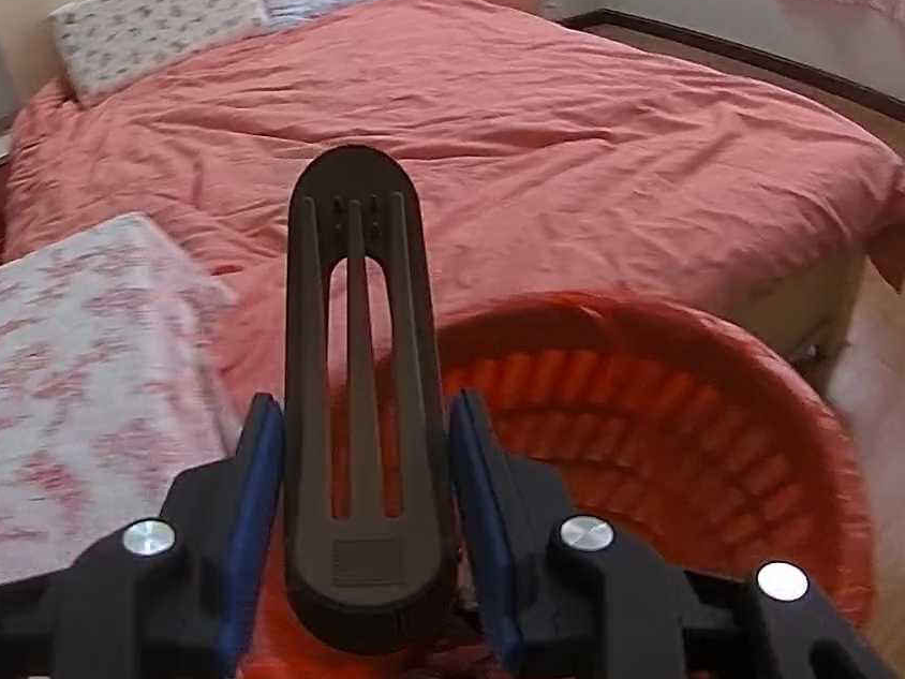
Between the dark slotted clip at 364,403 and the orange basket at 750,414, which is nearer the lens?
the dark slotted clip

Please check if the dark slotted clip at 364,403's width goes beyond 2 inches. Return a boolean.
false

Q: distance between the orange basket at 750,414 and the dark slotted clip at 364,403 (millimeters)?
about 260 millimeters

